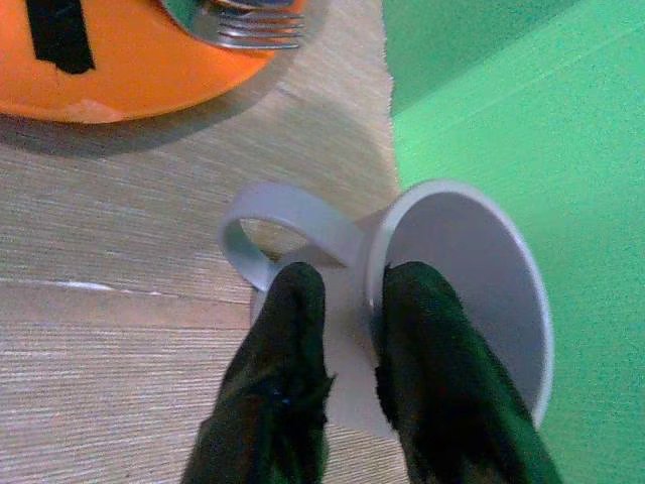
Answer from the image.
> how far the spot at column 254, row 74 from the spot at column 145, row 414
Options: 6.3 in | 3.9 in | 2.4 in | 1.5 in
6.3 in
> how far the spot at column 77, row 295 from the spot at column 543, row 111
Options: 8.1 in | 12.5 in
8.1 in
> how far the spot at column 591, row 44 from the spot at column 260, row 119
Options: 5.9 in | 3.2 in
5.9 in
> Looking at this photo, what's the depth of the spot at column 254, row 74?
Options: 8.2 in | 4.0 in
8.2 in
> Guess how far the spot at column 145, row 414 is from the lens.
Options: 5.6 in | 11.7 in
5.6 in
> whats closer to the camera the spot at column 383, row 323 or the spot at column 543, row 111
Options: the spot at column 383, row 323 | the spot at column 543, row 111
the spot at column 383, row 323
